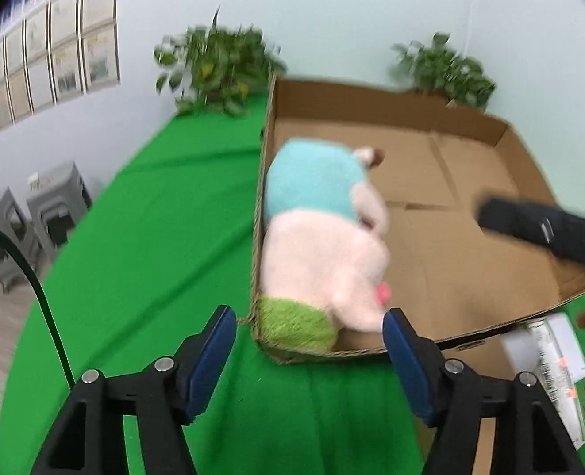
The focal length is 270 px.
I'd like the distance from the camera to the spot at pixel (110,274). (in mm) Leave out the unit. 277
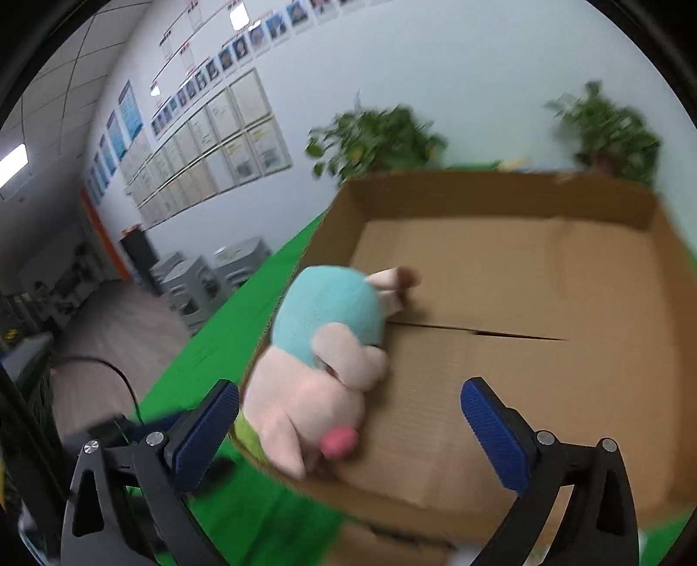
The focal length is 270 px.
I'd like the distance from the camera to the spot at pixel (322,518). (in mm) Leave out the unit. 174
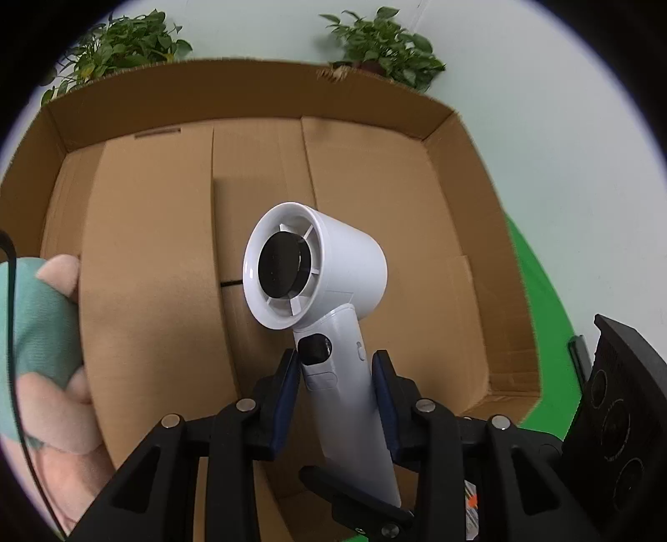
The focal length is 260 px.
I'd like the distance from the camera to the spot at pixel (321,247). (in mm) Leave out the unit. 101
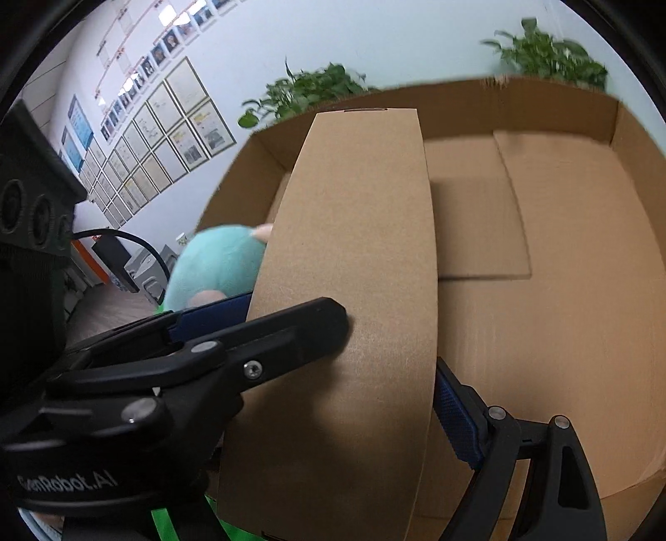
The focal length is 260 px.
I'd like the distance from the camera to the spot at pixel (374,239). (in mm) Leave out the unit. 114
